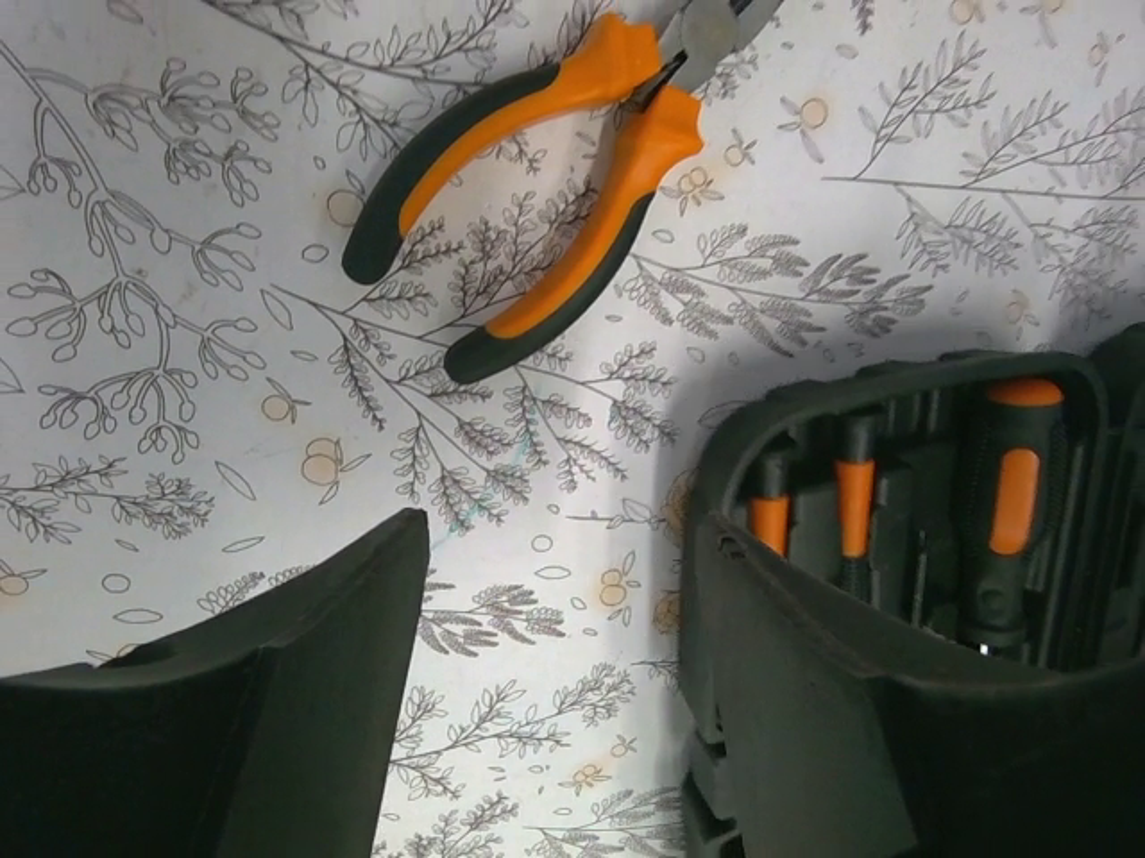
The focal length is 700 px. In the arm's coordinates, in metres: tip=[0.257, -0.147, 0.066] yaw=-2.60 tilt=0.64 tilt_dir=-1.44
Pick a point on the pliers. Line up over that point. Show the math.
Pliers: pixel (621, 63)
Going straight down, the gripper lands at: (503, 445)
Error right in the image ≈ 0.027 m
Error up in the image ≈ 0.098 m
Image right, in the arm's axes = (cos(yaw), sin(yaw)) = (cos(-2.60), sin(-2.60)) = (-0.857, -0.516)
Image up, in the arm's axes = (-sin(yaw), cos(yaw)) = (0.516, -0.857)
Move = error right * image right + error up * image up = 0.027 * (-0.857, -0.516) + 0.098 * (0.516, -0.857) = (0.027, -0.098) m
Goal = tip + move = (0.257, -0.147) + (0.027, -0.098) = (0.284, -0.245) m
Length of the move = sqrt(0.027^2 + (-0.098)^2) = 0.102 m
Already lined up (within 0.02 m)? 0.102 >= 0.02, so no
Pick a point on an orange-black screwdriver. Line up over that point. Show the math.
Orange-black screwdriver: pixel (770, 508)
Going straight down, the gripper lands at: (503, 445)
Error right in the image ≈ 0.073 m
Error up in the image ≈ -0.018 m
Image right, in the arm's axes = (cos(yaw), sin(yaw)) = (cos(-2.60), sin(-2.60)) = (-0.857, -0.516)
Image up, in the arm's axes = (-sin(yaw), cos(yaw)) = (0.516, -0.857)
Move = error right * image right + error up * image up = 0.073 * (-0.857, -0.516) + (-0.018) * (0.516, -0.857) = (-0.072, -0.022) m
Goal = tip + move = (0.257, -0.147) + (-0.072, -0.022) = (0.185, -0.169) m
Length of the move = sqrt((-0.072)^2 + (-0.022)^2) = 0.075 m
Already lined up (within 0.02 m)? 0.075 >= 0.02, so no
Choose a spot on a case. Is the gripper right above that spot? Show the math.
Case: pixel (1083, 599)
Going straight down, the gripper lands at: (503, 445)
Error right in the image ≈ 0.203 m
Error up in the image ≈ -0.066 m
Image right, in the arm's axes = (cos(yaw), sin(yaw)) = (cos(-2.60), sin(-2.60)) = (-0.857, -0.516)
Image up, in the arm's axes = (-sin(yaw), cos(yaw)) = (0.516, -0.857)
Move = error right * image right + error up * image up = 0.203 * (-0.857, -0.516) + (-0.066) * (0.516, -0.857) = (-0.208, -0.048) m
Goal = tip + move = (0.257, -0.147) + (-0.208, -0.048) = (0.049, -0.195) m
Length of the move = sqrt((-0.208)^2 + (-0.048)^2) = 0.213 m
Lined up (within 0.02 m)? 0.213 >= 0.02, so no
